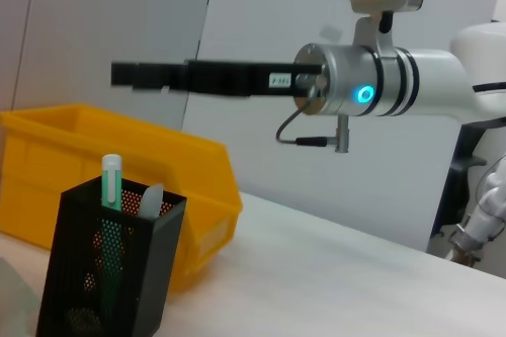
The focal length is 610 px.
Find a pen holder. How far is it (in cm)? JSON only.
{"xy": [110, 259], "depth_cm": 42.5}
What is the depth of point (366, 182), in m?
0.915
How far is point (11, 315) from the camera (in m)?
0.385
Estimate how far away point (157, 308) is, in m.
0.473
